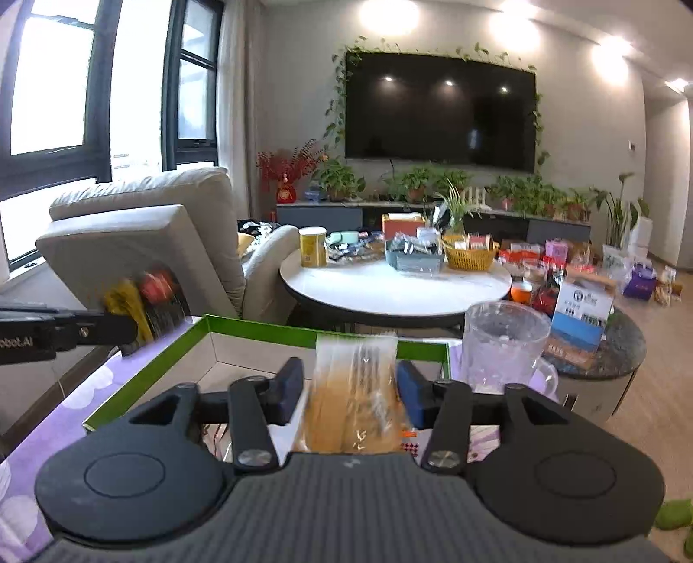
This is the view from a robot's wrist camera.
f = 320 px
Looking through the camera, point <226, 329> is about 35 cm away.
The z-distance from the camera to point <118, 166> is 126 cm.
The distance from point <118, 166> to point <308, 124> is 152 cm.
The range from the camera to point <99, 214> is 55 cm.
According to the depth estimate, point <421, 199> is 236 cm from the camera.
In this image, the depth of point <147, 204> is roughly 58 cm.
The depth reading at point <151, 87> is 134 cm.
